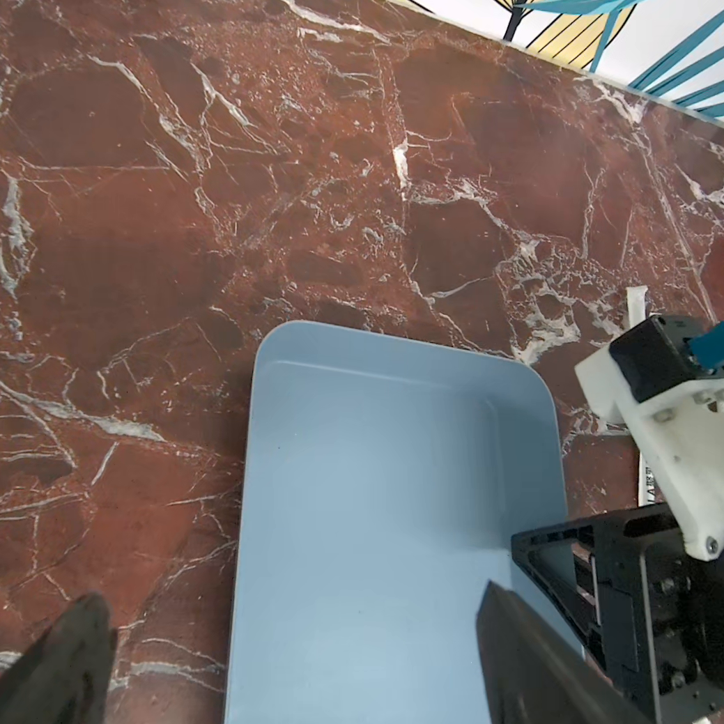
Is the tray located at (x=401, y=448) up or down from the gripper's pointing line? Down
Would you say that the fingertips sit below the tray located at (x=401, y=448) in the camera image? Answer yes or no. Yes
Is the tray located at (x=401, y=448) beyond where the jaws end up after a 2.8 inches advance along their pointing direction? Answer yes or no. Yes
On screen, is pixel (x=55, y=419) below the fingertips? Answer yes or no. No
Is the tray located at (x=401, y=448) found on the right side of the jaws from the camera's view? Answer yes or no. Yes
